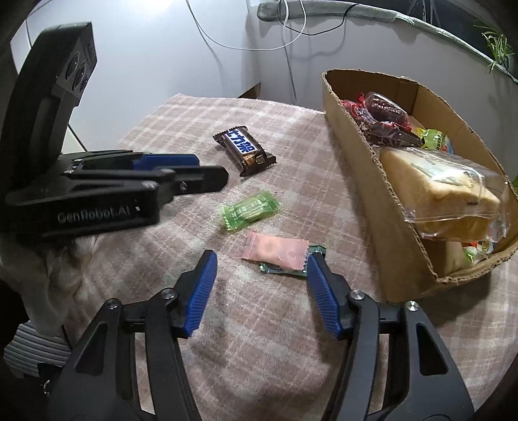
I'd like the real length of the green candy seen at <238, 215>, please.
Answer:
Roughly 4.7 cm at its longest.
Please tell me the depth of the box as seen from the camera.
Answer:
Somewhere near 7.7 cm.
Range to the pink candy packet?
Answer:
Estimated at 13.0 cm.
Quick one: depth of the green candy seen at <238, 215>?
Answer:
Roughly 16.4 cm.
